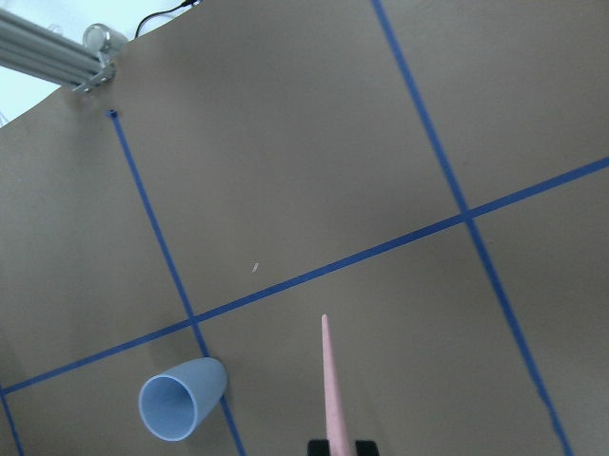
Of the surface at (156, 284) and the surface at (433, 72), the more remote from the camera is the surface at (156, 284).
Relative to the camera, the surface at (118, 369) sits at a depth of 66.9 centimetres.
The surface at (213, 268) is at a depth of 61.4 centimetres.
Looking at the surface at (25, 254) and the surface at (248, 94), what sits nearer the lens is the surface at (248, 94).
